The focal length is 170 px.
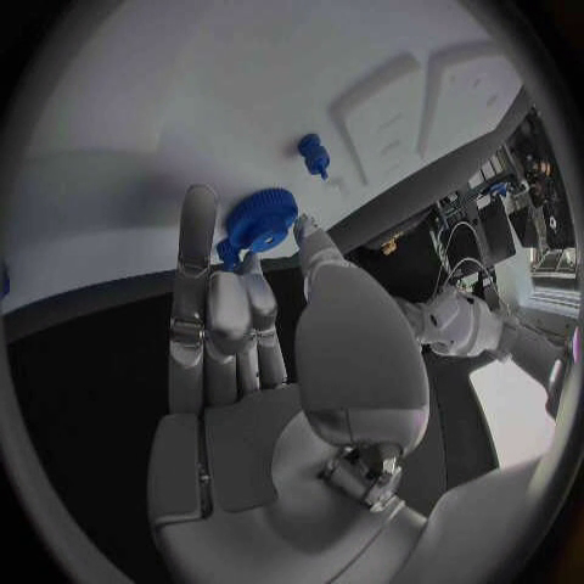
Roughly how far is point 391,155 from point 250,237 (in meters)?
0.129

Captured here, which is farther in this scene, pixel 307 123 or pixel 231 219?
pixel 231 219

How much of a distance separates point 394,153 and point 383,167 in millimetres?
18

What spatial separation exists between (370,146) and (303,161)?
5.1 centimetres

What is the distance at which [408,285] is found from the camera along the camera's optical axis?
208.8cm

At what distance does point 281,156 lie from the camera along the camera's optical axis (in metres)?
0.079

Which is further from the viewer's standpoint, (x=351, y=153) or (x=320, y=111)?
(x=351, y=153)

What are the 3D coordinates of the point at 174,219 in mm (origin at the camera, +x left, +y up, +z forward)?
(66, 34, 79)

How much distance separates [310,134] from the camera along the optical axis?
71 mm

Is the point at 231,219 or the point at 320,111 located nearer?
the point at 320,111

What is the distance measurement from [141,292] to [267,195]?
16.0cm

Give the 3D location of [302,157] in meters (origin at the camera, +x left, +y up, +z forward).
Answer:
(-0.009, 0.064, 0.086)

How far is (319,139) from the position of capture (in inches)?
2.89

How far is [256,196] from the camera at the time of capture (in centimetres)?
9.8

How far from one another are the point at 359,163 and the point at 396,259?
8.602 feet

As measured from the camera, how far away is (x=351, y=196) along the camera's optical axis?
0.162 meters

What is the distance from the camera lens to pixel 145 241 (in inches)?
3.05

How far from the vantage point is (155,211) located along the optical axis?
6.5cm

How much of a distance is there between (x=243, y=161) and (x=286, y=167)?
0.029 meters

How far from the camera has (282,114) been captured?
55mm

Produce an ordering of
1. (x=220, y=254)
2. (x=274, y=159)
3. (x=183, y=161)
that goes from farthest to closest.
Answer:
(x=220, y=254) > (x=274, y=159) > (x=183, y=161)

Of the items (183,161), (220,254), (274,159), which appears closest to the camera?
(183,161)

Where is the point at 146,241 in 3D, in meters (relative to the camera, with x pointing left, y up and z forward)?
(0.088, 0.025, 0.078)
